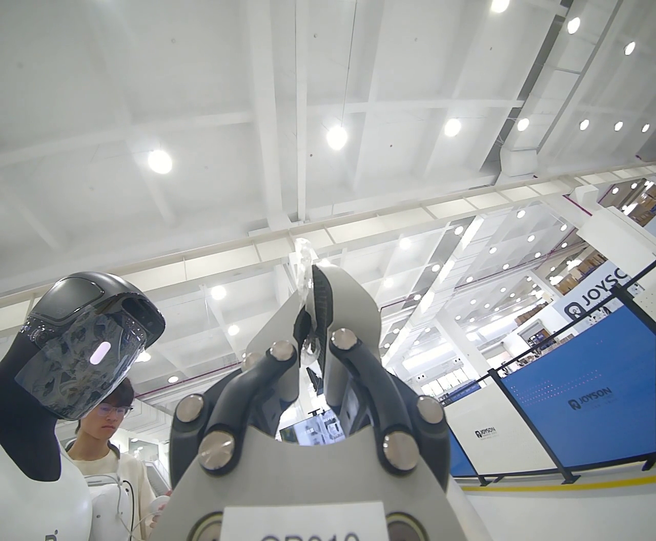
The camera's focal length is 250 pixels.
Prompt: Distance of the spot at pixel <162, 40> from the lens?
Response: I'd say 2.8 m.

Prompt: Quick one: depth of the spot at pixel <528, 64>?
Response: Approximately 4.0 m.

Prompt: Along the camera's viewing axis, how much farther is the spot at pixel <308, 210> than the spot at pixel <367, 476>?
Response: Close to 4.7 m.

